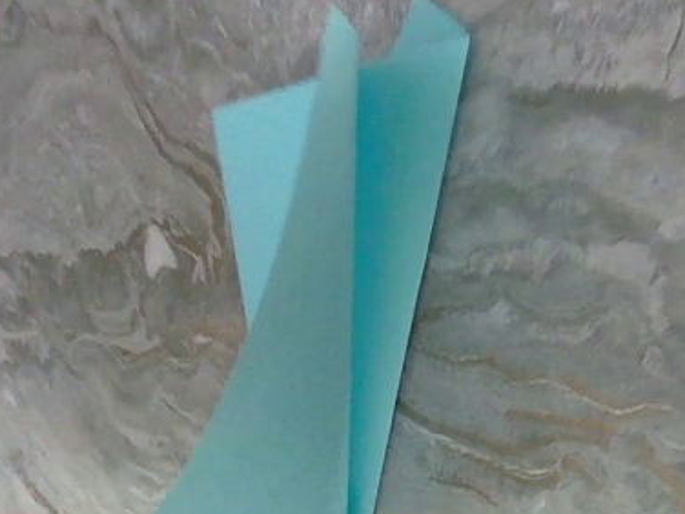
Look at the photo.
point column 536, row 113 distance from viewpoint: 13.7 centimeters.
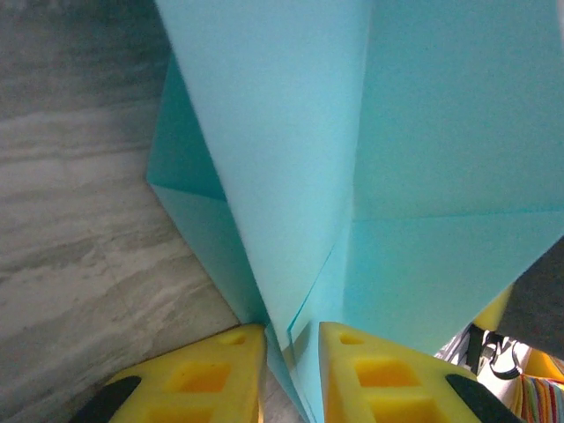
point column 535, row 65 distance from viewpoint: 6.1 centimeters.
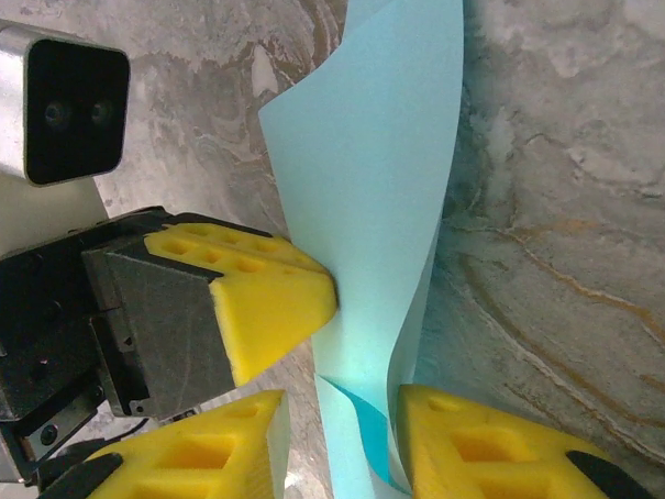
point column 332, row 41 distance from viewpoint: 11.8 centimeters.
